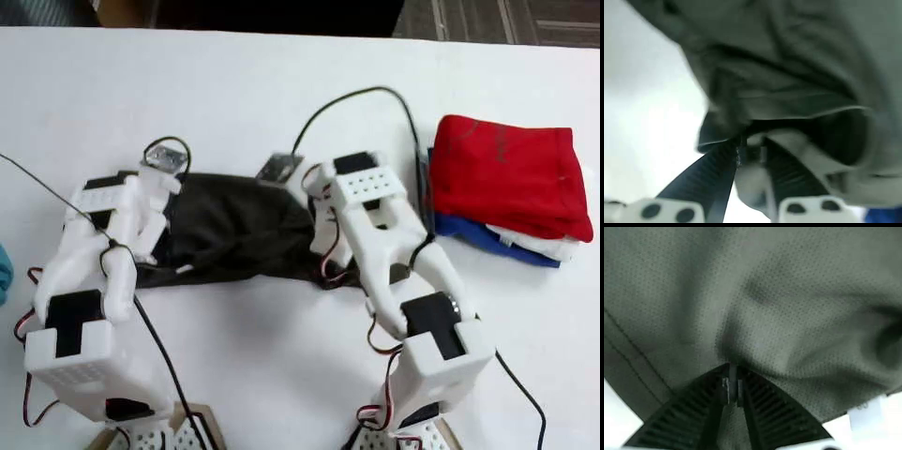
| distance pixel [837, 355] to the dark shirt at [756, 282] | 53 mm |
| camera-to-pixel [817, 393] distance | 135 mm |
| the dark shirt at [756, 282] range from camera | 106 mm |
